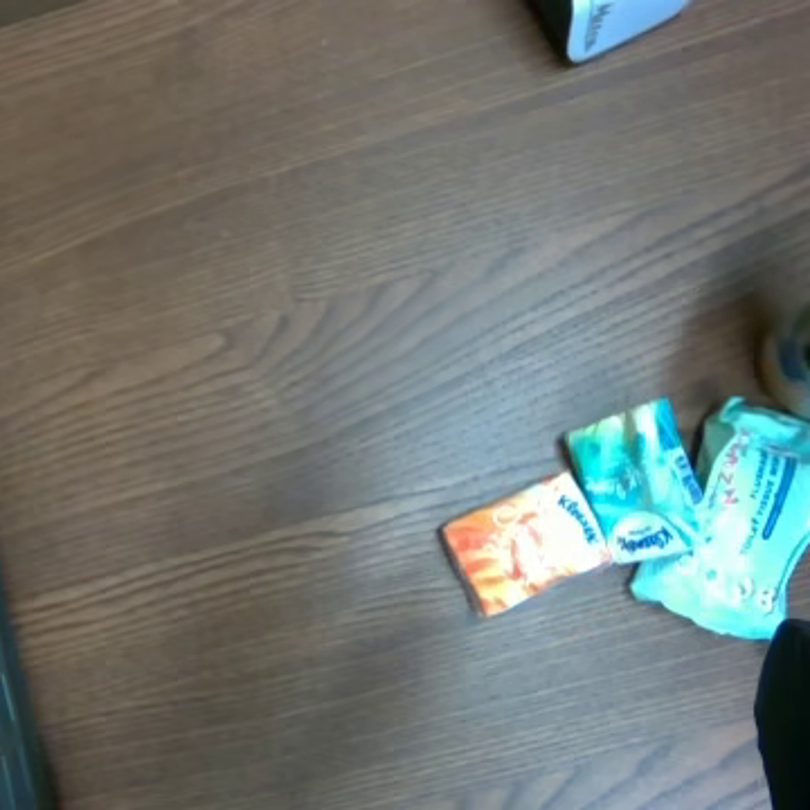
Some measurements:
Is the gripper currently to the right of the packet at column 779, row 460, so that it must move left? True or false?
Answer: false
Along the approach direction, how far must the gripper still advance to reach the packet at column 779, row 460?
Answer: 0.252 meters
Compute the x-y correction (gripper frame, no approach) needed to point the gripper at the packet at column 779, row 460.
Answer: right: 0.234 meters; down: 0.116 meters
